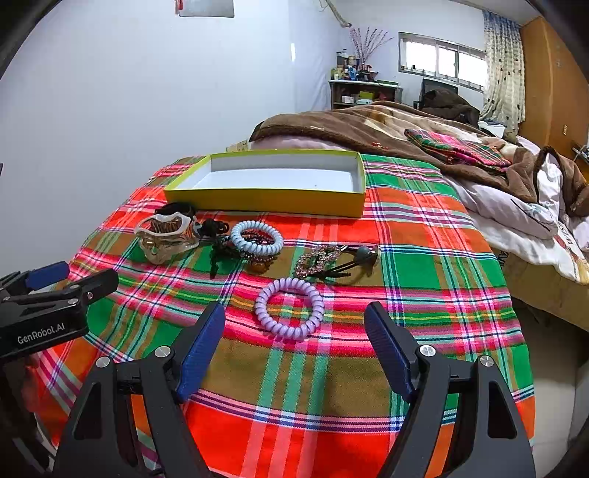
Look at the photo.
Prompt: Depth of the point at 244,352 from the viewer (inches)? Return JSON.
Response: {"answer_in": 5.6}

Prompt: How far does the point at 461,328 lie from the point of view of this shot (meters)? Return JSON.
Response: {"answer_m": 0.137}

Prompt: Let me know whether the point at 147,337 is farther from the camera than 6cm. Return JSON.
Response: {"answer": true}

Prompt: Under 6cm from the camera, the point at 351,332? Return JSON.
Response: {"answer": false}

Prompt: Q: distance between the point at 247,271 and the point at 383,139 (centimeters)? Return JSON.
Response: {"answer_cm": 63.8}

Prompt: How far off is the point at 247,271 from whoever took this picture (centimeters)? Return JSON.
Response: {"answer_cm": 20.2}

